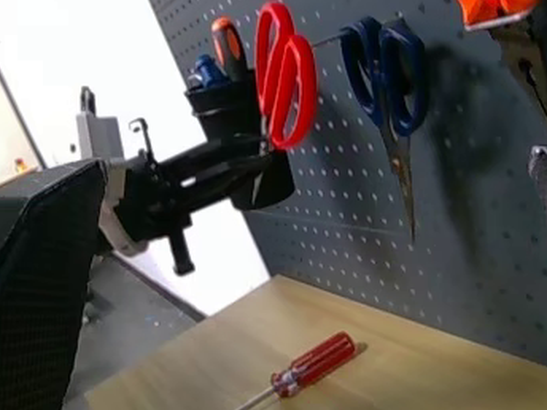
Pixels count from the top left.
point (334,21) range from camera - 464 mm
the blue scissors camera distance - 408 mm
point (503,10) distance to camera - 307 mm
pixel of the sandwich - Not found
